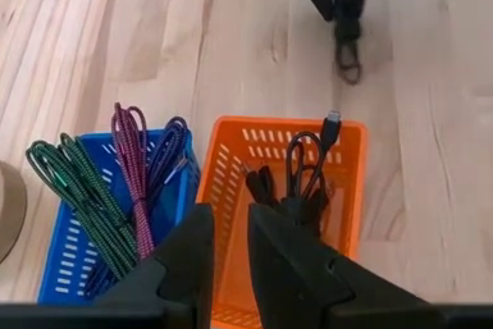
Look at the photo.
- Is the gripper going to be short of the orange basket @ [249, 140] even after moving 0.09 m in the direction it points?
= Yes.
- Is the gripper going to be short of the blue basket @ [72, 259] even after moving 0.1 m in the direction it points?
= Yes.
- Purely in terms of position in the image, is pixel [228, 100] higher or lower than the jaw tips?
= Higher.
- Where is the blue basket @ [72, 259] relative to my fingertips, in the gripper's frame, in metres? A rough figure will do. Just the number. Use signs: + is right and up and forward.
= [-0.11, -0.15, 0.20]
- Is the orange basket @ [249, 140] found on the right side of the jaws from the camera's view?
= Yes.
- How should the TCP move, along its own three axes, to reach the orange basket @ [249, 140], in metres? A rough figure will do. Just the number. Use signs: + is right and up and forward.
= [0.03, -0.05, 0.22]
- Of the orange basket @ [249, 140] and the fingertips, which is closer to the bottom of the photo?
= The fingertips.
